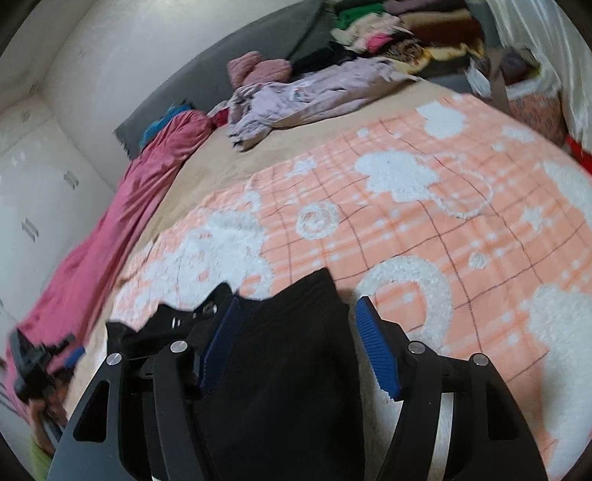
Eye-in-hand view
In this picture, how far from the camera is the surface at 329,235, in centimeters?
27.1
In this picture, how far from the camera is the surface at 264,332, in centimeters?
20.3
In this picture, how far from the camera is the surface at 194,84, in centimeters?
141.7
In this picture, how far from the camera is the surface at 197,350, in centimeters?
7.2
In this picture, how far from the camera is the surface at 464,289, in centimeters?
15.4
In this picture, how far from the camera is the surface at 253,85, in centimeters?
78.8
